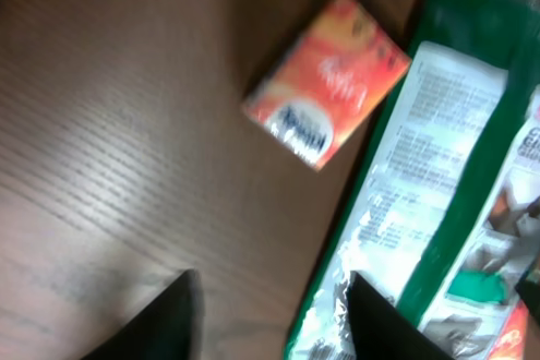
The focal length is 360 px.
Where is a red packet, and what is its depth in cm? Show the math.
Pixel: (345, 66)
Edges: (279, 140), (377, 25)
Size in the image = √((377 − 279)² + (140 − 25)²) = 151 px
True size ≈ 7.5 cm
Depth = focal length × true size / size in the image = 360 × 7.5 / 151 = 17.9 cm
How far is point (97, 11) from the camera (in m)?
0.176
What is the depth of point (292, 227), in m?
0.232
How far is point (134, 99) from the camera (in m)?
0.192
